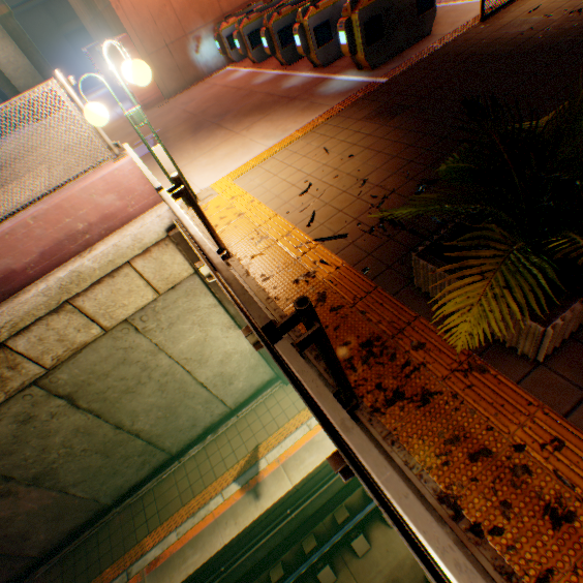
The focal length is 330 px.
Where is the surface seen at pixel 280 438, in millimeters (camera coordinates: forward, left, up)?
(8908, 292, -3958)

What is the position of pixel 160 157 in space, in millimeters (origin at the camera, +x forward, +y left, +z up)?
(4971, 1958, 2005)

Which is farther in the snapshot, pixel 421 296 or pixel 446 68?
pixel 446 68

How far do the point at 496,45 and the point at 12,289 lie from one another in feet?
29.9

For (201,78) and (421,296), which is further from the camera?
(201,78)

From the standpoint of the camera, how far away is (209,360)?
326 inches

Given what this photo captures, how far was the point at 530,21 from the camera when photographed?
5827 mm

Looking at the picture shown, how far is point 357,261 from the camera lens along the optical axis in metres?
3.42

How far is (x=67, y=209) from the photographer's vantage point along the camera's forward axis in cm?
527

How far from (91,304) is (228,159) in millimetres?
3688

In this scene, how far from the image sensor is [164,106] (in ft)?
37.4

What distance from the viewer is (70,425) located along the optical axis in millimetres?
7170

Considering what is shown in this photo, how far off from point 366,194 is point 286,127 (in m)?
3.23

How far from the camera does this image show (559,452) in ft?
6.11

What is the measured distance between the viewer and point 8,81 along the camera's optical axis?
19243 millimetres

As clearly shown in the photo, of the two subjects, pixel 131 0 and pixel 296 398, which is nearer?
pixel 296 398

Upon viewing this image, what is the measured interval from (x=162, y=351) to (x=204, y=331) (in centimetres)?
99

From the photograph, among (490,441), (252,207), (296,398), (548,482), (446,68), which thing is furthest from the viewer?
(296,398)

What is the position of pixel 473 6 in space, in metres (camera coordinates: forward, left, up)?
(7.36, -4.10, 6.40)

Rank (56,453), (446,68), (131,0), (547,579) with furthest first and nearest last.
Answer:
(131,0)
(56,453)
(446,68)
(547,579)

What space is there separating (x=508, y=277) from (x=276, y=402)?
28.8 ft

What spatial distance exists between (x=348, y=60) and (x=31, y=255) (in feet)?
25.8

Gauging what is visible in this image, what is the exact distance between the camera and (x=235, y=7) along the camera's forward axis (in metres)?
11.6
